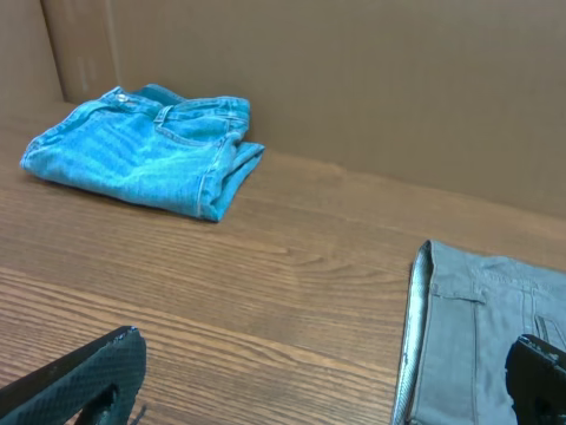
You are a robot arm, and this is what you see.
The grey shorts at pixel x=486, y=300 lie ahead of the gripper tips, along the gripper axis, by 9 inches.
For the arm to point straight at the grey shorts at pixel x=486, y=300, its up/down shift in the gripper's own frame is 6 inches down.
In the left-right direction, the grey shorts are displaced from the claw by 6 inches right.
